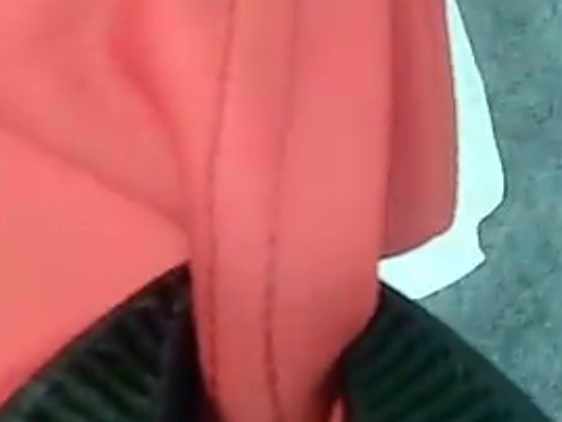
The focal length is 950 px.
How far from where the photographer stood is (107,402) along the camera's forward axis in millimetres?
103

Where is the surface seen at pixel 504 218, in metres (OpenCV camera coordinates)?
(0.057, 0.002, 0.239)

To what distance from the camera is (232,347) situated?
0.389 feet

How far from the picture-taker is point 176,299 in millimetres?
122

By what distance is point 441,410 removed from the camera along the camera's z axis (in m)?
0.10

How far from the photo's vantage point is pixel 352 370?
0.367 ft

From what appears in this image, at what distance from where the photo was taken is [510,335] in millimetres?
244

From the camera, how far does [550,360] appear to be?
24.6cm

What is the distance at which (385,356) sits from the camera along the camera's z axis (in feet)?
0.37

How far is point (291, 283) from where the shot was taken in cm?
11.7
